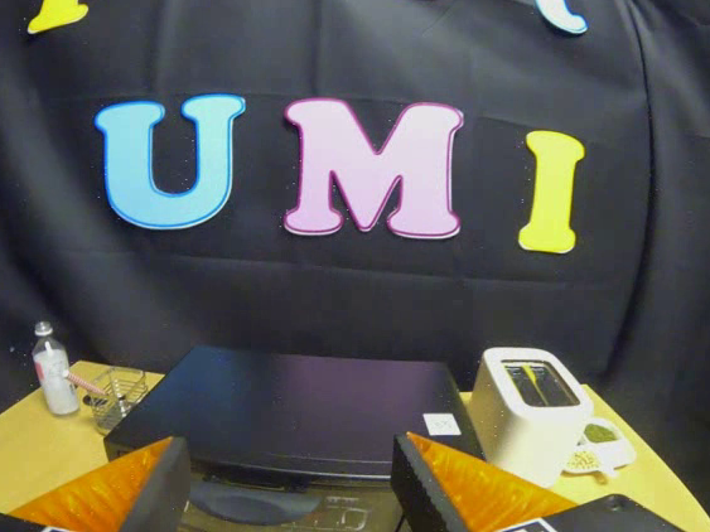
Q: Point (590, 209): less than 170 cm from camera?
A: Yep
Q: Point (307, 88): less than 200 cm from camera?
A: Yep
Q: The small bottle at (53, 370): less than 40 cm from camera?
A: Nope
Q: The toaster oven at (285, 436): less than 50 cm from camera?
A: Yep
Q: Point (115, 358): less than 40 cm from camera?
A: Nope
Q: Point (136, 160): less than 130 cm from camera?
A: Yep
